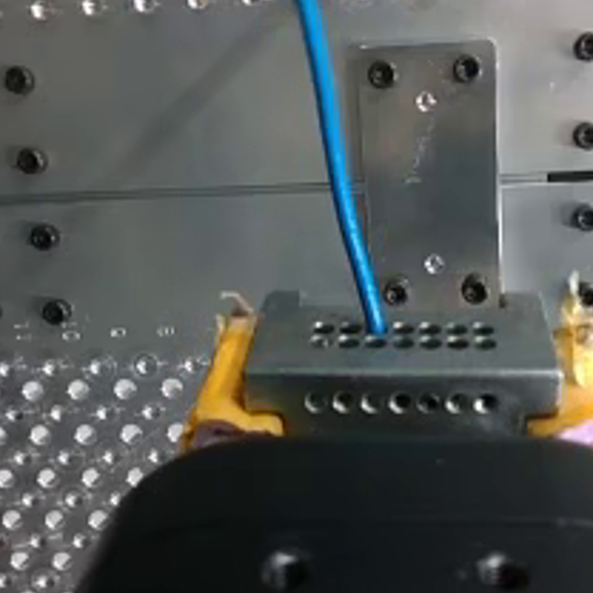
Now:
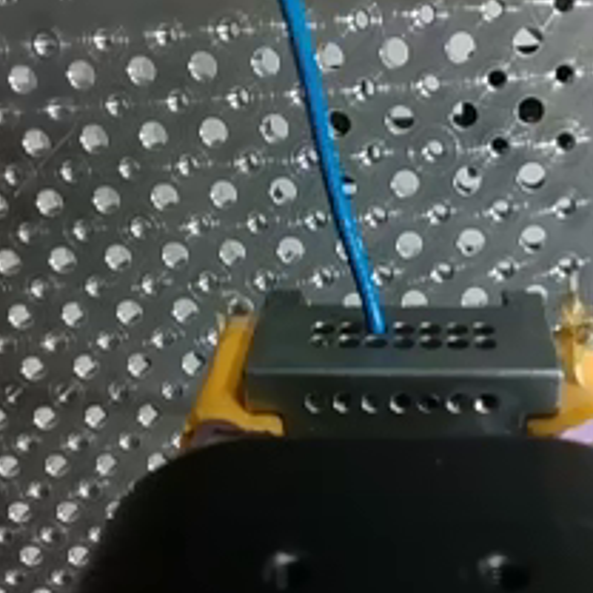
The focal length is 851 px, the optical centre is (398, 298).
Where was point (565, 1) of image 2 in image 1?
hidden
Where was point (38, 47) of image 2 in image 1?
[139, 365]
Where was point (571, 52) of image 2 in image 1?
hidden
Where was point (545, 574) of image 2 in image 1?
on the gripper
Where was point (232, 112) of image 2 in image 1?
hidden
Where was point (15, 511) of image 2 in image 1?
out of view
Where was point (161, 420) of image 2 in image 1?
out of view
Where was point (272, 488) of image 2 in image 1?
on the gripper
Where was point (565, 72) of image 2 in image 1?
hidden
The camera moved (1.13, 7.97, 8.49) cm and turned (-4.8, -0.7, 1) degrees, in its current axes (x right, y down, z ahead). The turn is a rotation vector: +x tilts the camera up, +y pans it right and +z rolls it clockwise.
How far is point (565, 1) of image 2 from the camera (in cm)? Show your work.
In image 1: hidden, so can't triangulate
Estimated depth: about 25.1 cm
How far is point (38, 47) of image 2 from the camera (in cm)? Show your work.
In image 1: (139, 365)
Lens distortion: small
With the camera's turn undone = (139, 365) rotated by (4.8, 0.7, -1) degrees = (152, 298)
Shift in y = 298 - 47 = 251 px
Pixels from centre = 298 - 298 = 0 px
Depth = (focal length * move down - pixels from centre * move ahead) / shift = (851 * 7.97 - 0 * 8.49) / 251 = (6782.47 - 0) / 251 = 6782.47 / 251 = 27.0 cm
